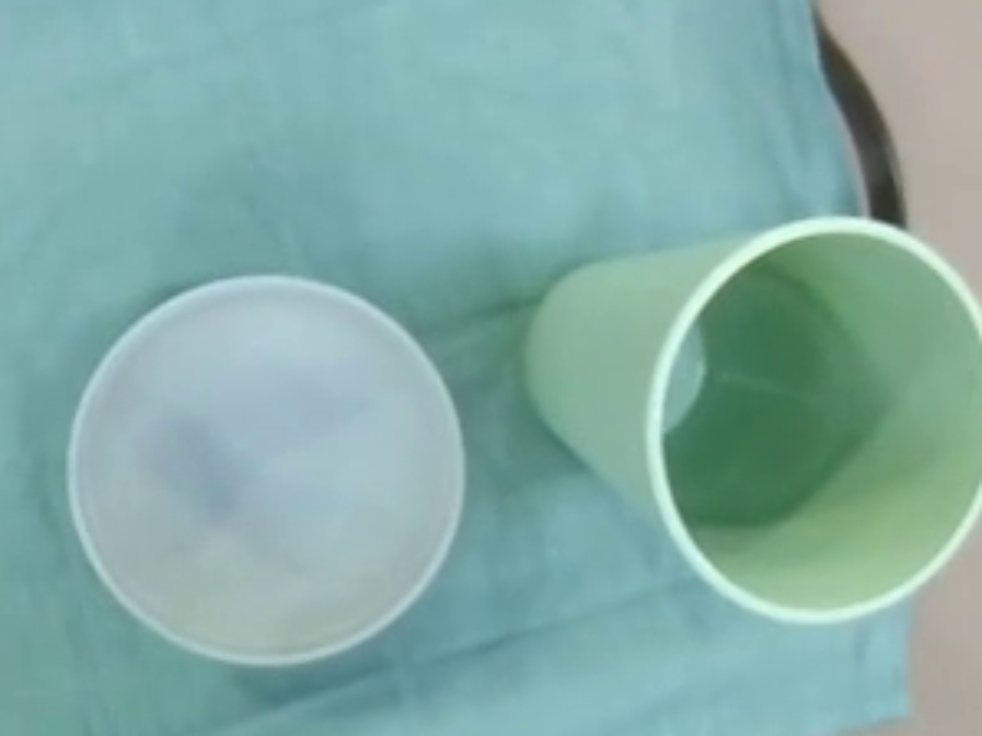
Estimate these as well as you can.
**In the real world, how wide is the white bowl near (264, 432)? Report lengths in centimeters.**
12 cm.

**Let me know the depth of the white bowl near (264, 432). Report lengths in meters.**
0.38 m.

